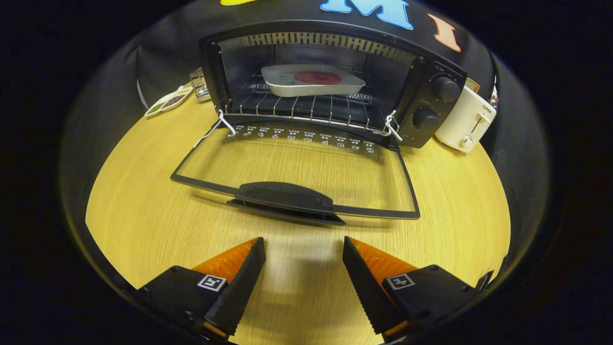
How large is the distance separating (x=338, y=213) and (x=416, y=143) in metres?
0.194

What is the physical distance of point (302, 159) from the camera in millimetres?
213

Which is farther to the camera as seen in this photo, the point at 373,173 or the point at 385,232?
the point at 373,173

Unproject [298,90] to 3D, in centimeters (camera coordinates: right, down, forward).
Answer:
(-1.1, -12.7, 19.6)

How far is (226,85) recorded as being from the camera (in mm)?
185

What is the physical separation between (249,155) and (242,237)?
0.125 m

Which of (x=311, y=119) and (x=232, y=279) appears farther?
(x=311, y=119)

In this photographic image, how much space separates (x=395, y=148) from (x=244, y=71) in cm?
28.2

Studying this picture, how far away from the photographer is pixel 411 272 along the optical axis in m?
0.061

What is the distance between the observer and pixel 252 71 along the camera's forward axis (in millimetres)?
240

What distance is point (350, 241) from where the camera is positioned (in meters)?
0.124

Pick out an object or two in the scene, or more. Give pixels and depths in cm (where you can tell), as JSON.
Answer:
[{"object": "door handle", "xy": [284, 198], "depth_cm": 12.8}, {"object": "small packet", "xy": [169, 101]}, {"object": "shallow white dish", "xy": [312, 81], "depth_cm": 20.9}, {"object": "pale wooden table", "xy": [144, 212]}, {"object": "wire rack", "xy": [306, 109]}, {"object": "toaster oven", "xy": [332, 85], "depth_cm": 20.1}]

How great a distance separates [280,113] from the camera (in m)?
0.207

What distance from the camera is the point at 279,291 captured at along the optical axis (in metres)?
0.104

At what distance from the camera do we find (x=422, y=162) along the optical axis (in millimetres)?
234

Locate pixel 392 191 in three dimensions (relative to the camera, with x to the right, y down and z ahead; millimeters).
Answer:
(111, 27, 189)

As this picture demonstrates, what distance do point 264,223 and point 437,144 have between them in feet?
1.291

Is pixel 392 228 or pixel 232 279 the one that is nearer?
pixel 232 279
